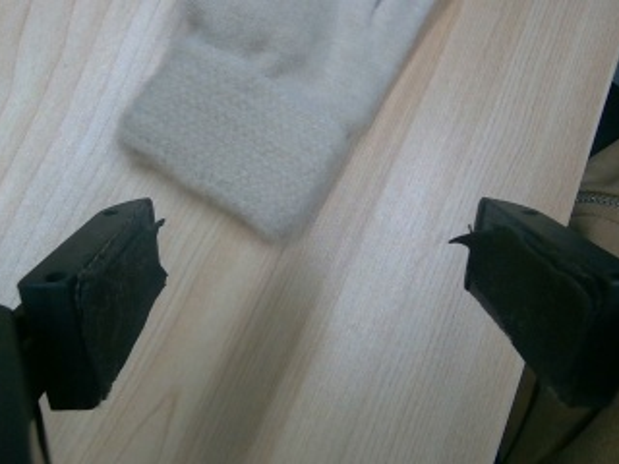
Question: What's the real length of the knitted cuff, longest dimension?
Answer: 8 cm

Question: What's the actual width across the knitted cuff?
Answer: 5 cm

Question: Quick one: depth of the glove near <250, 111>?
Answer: 16 cm

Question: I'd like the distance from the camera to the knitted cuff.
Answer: 15 cm

